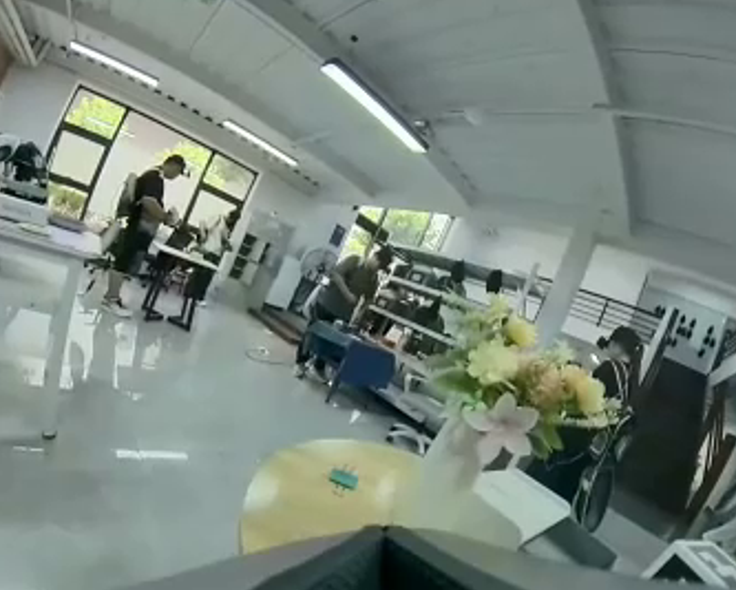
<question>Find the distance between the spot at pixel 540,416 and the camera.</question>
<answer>0.30 m</answer>
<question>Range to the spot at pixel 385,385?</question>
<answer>3.22 m</answer>
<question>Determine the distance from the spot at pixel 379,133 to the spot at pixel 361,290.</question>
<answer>1.85 m</answer>
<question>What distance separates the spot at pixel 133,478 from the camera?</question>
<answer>1.03 m</answer>
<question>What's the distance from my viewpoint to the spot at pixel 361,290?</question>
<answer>3.61 m</answer>
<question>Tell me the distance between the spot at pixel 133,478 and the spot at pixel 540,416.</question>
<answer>1.45 m</answer>
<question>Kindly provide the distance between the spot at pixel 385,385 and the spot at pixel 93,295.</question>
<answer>3.23 m</answer>
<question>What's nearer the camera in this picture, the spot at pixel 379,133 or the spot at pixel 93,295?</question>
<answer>the spot at pixel 93,295</answer>
